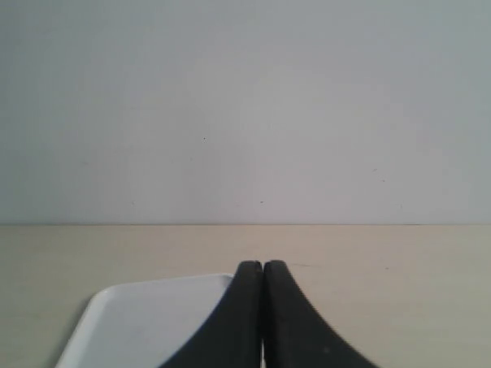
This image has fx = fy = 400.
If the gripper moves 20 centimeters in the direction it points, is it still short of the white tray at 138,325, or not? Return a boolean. True
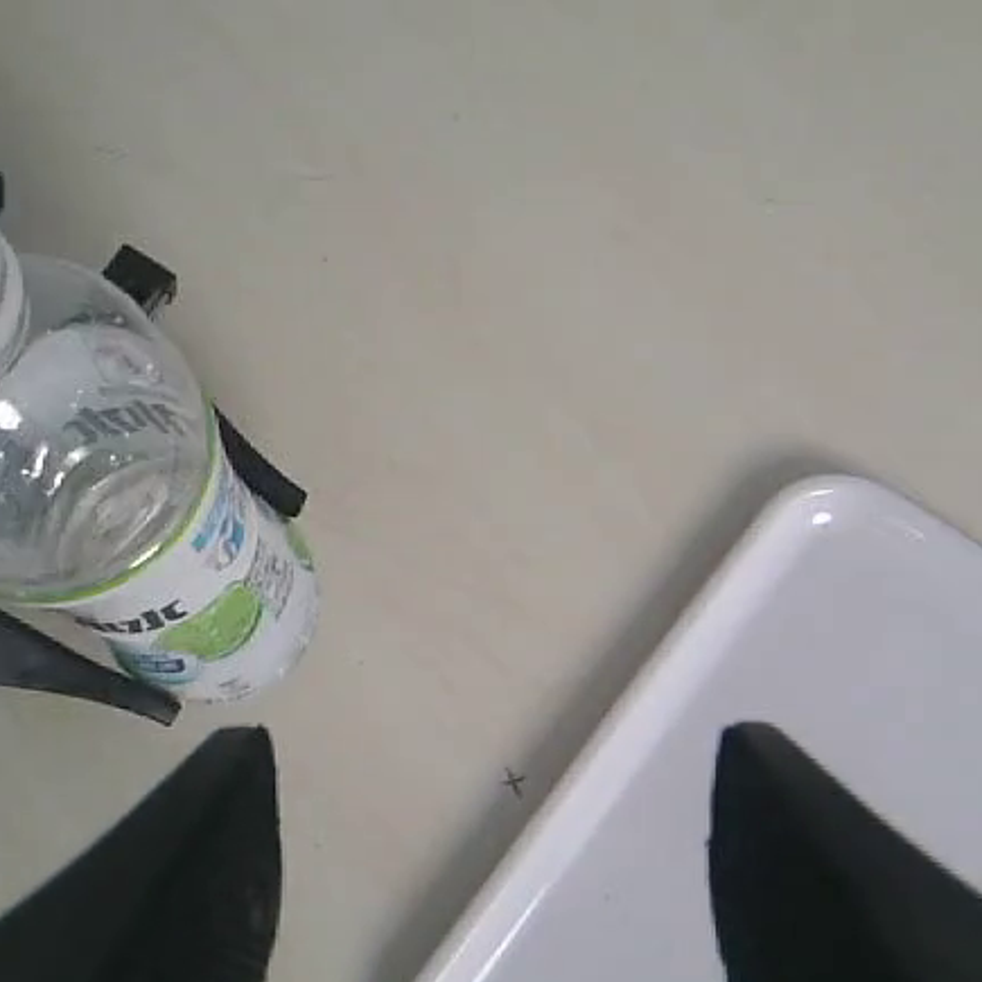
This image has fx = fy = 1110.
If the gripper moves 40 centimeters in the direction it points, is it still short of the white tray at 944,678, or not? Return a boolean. False
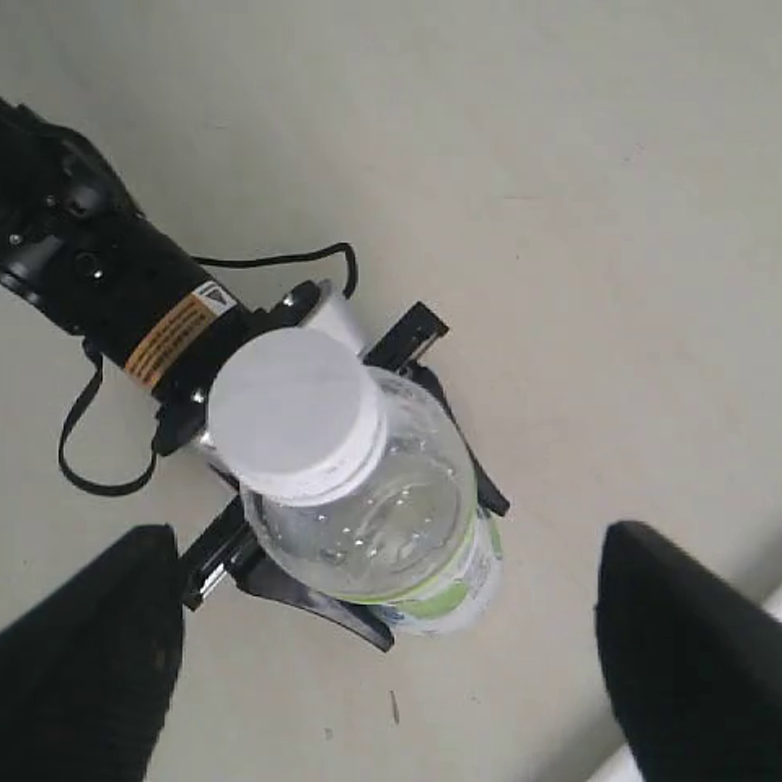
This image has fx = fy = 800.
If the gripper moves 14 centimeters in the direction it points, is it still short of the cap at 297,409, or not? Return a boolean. False
